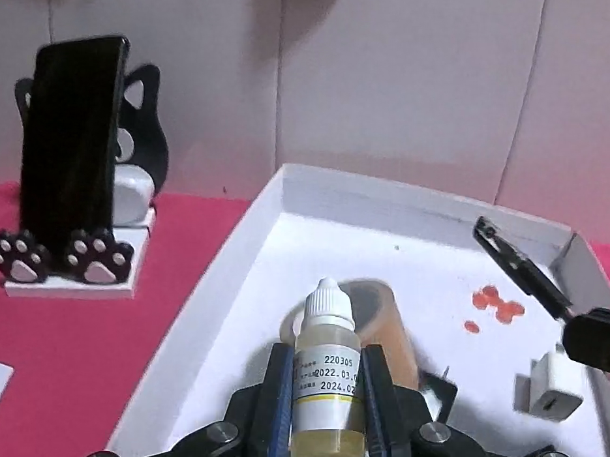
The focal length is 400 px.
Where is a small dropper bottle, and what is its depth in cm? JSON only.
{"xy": [328, 364], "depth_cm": 10.7}
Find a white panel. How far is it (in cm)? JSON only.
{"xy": [460, 64], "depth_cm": 26.6}
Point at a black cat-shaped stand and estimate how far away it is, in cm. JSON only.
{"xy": [104, 257], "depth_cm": 21.5}
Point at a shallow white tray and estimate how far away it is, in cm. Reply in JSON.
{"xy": [265, 208], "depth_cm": 28.1}
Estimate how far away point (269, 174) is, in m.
0.322
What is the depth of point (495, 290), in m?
0.278
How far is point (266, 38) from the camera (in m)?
0.256
